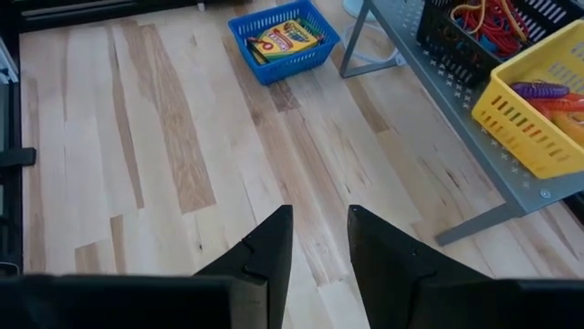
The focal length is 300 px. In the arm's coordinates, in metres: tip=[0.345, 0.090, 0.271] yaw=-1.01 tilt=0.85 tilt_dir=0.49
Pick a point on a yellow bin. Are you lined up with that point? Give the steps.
Yellow bin: at (550, 62)
Spot straight below the gripper: (285, 291)
Error right in the picture ≈ 0.289 m
Error up in the picture ≈ 0.223 m
Picture right, in the arm's axes = (cos(yaw), sin(yaw)) = (cos(-1.01), sin(-1.01)) = (0.532, -0.847)
Picture up, in the arm's axes = (-sin(yaw), cos(yaw)) = (0.847, 0.532)
Move = error right * picture right + error up * picture up = 0.289 * (0.532, -0.847) + 0.223 * (0.847, 0.532) = (0.343, -0.126) m
New position = tip + move = (0.345, 0.090) + (0.343, -0.126) = (0.688, -0.036) m
Length of the move = sqrt(0.343^2 + (-0.126)^2) = 0.365 m
Lined up (within 0.02 m)? 0.365 >= 0.02, so no
